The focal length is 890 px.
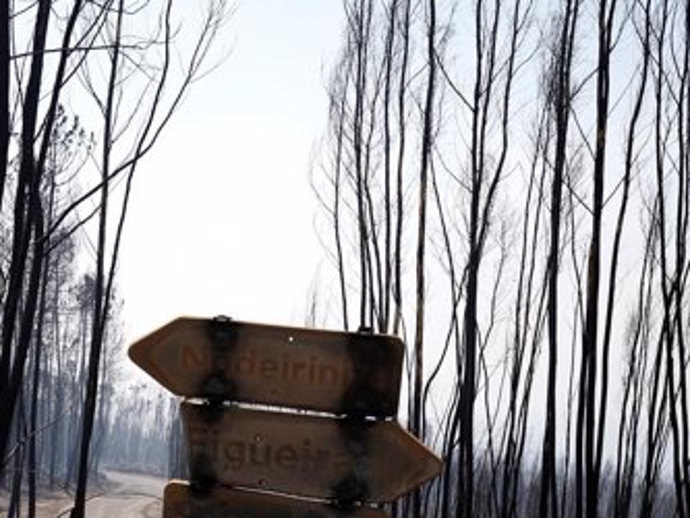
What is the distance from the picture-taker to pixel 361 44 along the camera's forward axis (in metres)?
17.5

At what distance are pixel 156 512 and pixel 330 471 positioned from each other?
34.7m

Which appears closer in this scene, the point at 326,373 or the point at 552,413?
the point at 326,373

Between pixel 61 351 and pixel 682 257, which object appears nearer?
pixel 682 257

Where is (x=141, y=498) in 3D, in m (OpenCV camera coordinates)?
(-10.65, 12.58, 45.14)

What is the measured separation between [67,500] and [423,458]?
129 feet

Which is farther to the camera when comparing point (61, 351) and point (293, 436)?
point (61, 351)

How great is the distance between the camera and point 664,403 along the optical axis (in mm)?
15923

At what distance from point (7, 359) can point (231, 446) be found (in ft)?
12.9

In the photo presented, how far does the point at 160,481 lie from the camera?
220 feet

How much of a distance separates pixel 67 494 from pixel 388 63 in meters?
34.3

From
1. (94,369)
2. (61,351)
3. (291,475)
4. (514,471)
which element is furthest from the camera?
(61,351)

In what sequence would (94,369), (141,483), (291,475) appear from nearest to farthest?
(291,475) → (94,369) → (141,483)

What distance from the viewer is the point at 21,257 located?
20.5 feet

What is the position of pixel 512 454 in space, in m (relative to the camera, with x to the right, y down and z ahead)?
(3.32, 3.92, 17.88)

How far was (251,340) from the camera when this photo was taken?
10.8 ft

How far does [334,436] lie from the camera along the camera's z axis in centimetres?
321

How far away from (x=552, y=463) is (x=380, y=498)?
40.2ft

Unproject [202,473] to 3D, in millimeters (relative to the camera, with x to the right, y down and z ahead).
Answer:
(-537, 806, 3256)

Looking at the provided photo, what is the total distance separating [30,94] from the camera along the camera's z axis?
627 centimetres

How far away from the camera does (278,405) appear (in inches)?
128

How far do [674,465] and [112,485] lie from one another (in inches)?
1854

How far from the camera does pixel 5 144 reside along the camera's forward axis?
5.68 metres
